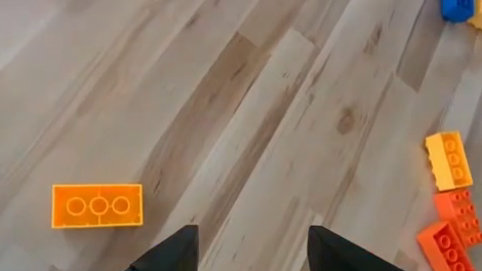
* **the orange block at pixel (443, 248) horizontal side vs hand:** right
* **the yellow-orange block at pixel (89, 205) lateral offset from jaws:** left: 11.3 centimeters
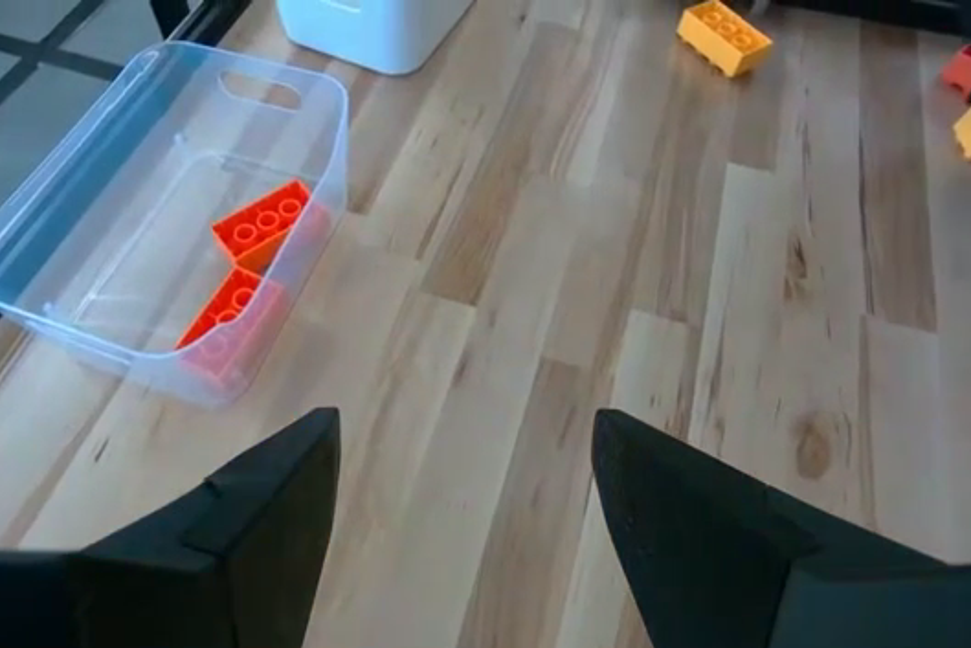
* **the red-orange block at pixel (254, 230) horizontal side vs hand:** left
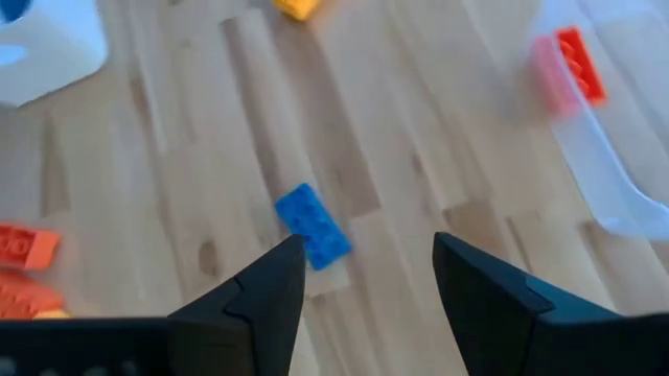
* **the blue block at pixel (303, 213) horizontal side vs hand:** left
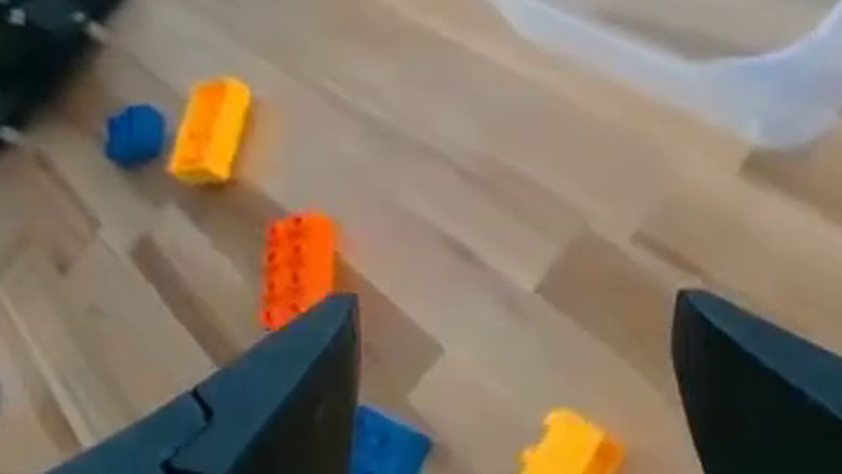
* **the blue block at pixel (395, 449) horizontal side vs hand:** left
